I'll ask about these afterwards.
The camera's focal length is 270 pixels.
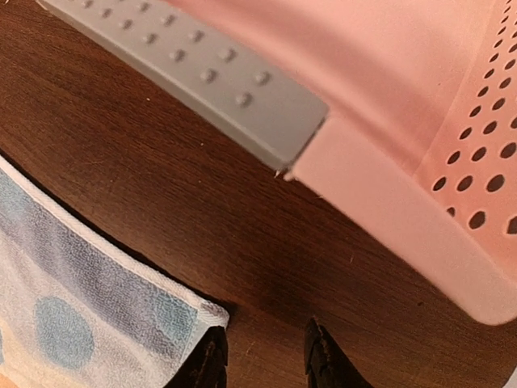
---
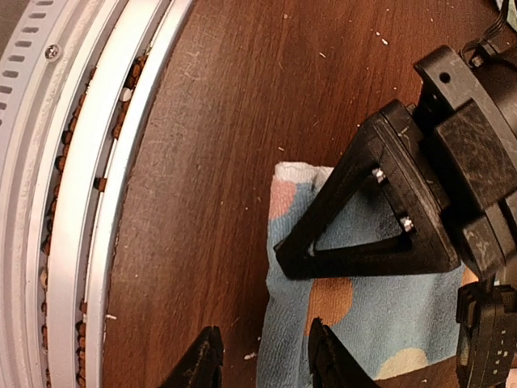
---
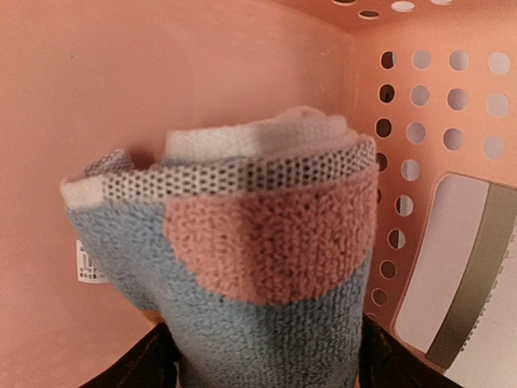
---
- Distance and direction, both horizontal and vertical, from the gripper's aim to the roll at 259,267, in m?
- Move 0.002 m left and 0.050 m up.
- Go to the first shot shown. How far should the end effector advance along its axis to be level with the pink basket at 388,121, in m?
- Around 0.061 m forward.
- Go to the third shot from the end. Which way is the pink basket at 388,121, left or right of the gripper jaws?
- Looks like right.
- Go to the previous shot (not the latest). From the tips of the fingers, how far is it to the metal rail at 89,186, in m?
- The fingertips are 0.119 m from the metal rail at 89,186.
